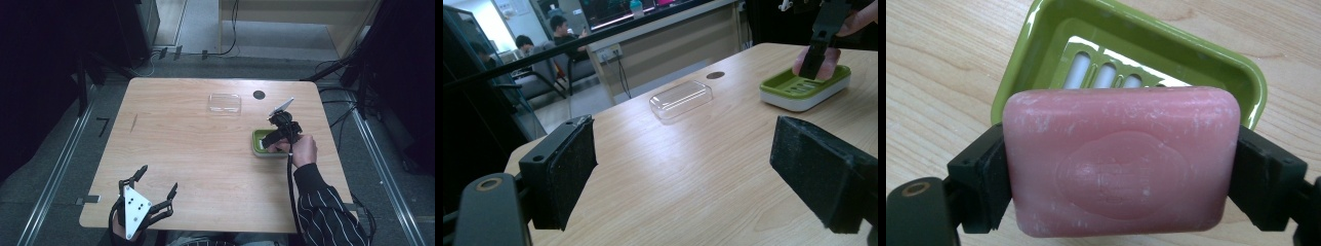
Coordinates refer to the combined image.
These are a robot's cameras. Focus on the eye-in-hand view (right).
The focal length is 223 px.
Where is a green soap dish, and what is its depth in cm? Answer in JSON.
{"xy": [1040, 61], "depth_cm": 12.7}
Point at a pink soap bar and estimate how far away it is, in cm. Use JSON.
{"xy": [1122, 158], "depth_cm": 6.8}
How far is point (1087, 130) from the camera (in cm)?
6.6
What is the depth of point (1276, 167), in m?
0.06
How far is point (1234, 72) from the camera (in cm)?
11.3
